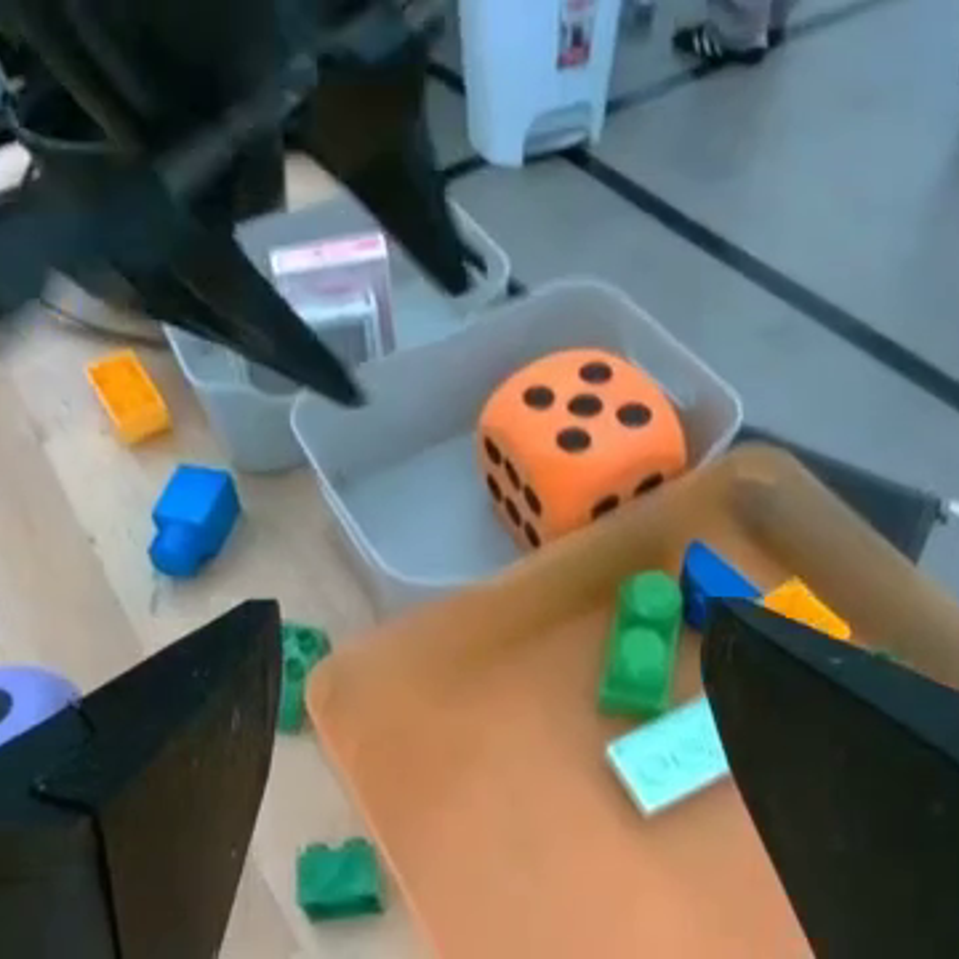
If you swept your gaze across the photo from one side edge to the other, which edge, right or left, should you start from to reach the teal card at x=669, y=760 as late as possible?
[a] left [b] right
a

If your eyes travel up the frame, which of the orange foam die at x=584, y=438 or the teal card at x=669, y=760 is the final one they meet?
[a] the orange foam die [b] the teal card
a

